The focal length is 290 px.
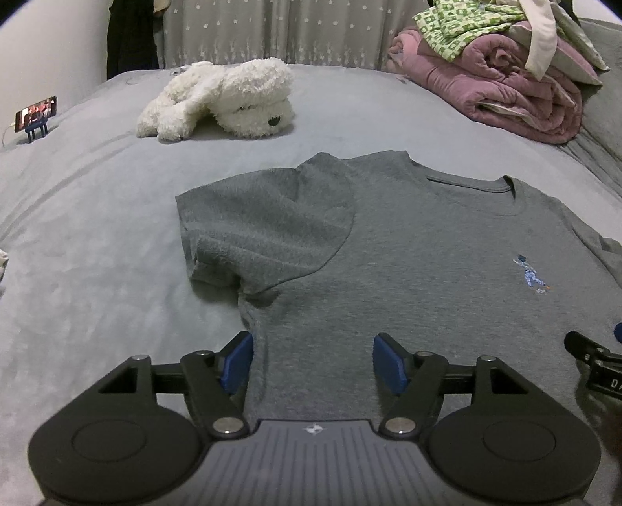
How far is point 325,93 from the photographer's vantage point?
2.162 ft

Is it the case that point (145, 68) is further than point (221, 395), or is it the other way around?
point (145, 68)

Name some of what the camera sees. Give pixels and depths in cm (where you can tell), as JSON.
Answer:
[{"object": "white plush dog", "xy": [224, 103], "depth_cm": 36.7}, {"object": "grey T-shirt", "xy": [409, 272], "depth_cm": 21.2}, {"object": "small stand", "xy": [36, 124]}]

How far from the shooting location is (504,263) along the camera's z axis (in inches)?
9.06

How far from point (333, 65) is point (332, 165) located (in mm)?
2147

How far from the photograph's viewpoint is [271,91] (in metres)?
0.367

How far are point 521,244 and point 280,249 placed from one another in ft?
0.829

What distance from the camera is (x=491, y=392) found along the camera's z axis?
0.211 feet

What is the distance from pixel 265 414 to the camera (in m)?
0.132

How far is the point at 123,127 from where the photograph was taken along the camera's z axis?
453 millimetres

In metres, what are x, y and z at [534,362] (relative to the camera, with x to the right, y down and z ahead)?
(0.162, 0.076, 0.154)

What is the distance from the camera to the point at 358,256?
0.716ft

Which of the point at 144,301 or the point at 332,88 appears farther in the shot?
the point at 332,88

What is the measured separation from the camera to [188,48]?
5.754ft

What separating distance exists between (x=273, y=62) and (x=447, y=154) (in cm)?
30.6

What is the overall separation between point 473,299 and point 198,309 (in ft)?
0.649

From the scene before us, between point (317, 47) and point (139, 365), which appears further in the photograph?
point (317, 47)

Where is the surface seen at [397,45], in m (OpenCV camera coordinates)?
(0.610, -1.493, 1.637)
